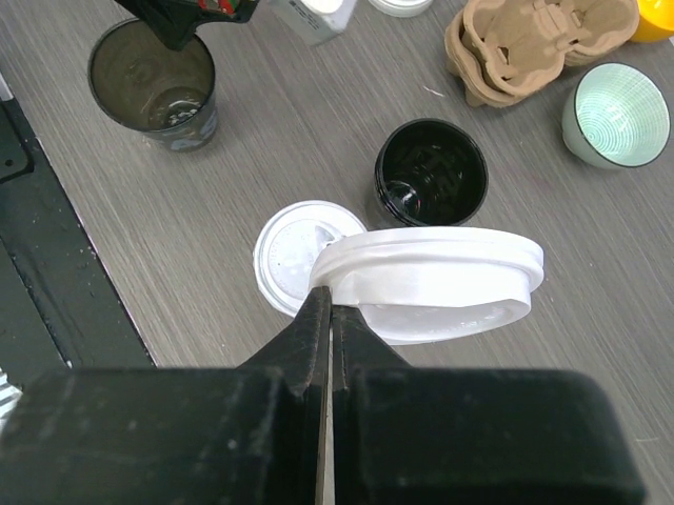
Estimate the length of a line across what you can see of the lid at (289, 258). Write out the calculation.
Actual span: about 8.2 cm
Edges: (261, 291), (336, 204)
Span in pixels = sqrt((336 - 261)^2 + (291 - 204)^2) = 115 px
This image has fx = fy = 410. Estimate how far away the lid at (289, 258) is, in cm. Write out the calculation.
Depth = focal length * actual span / span in pixels = 410 * 8.2 / 115 = 29.2 cm
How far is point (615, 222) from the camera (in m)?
0.462
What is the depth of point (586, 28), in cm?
45.9
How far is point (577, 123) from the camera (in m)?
0.401
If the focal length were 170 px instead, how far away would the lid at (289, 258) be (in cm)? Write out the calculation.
Depth = focal length * actual span / span in pixels = 170 * 8.2 / 115 = 12.1 cm
